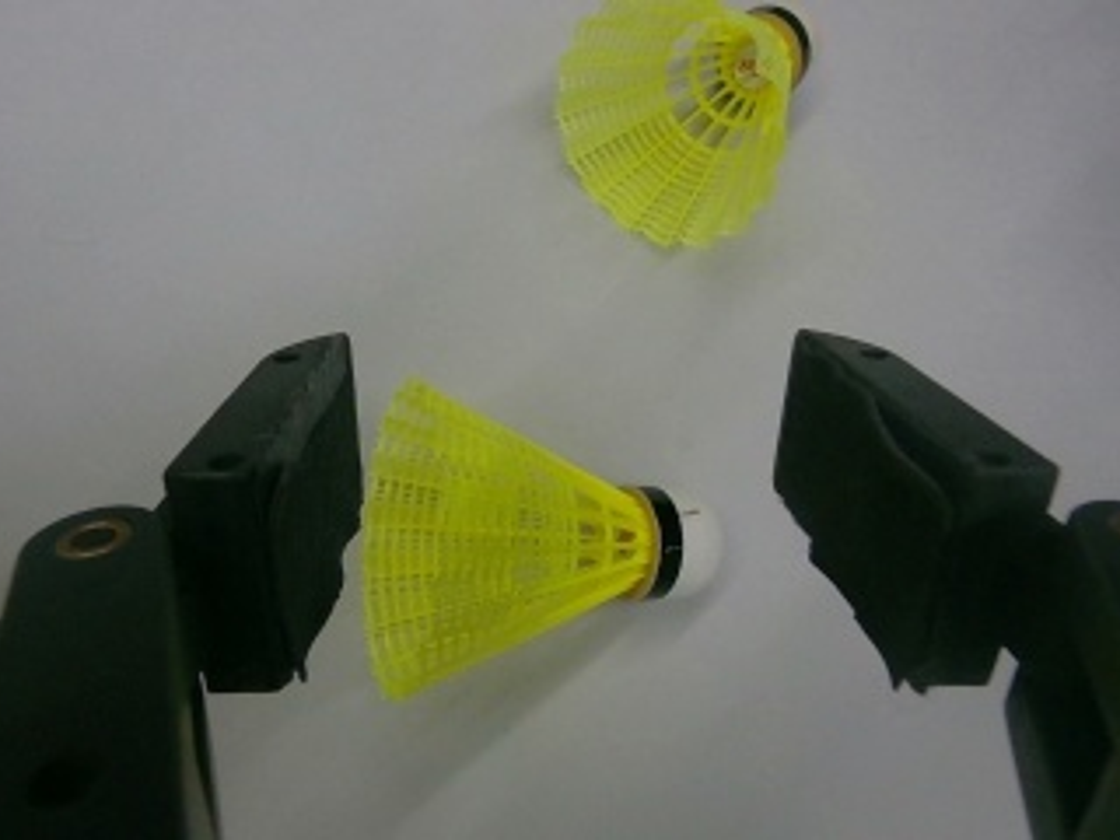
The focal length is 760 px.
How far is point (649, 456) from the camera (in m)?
0.200
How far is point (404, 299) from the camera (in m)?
0.203
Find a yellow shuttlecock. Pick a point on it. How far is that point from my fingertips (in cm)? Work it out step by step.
Where the fingertips would meet: at (551, 387), depth ≈ 10.8 cm
Yellow shuttlecock: at (680, 68), depth ≈ 21.7 cm
Forward = object depth - fingertip depth = 21.7 - 10.8 = 10.9 cm
Right of the fingertips ≈ 4.2 cm
Down from the fingertips ≈ -9.7 cm
Distance = √(forward² + right² + down²) = √(10.9² + 4.2² + (-9.7)²) = 15.2 cm
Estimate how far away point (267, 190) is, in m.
0.207
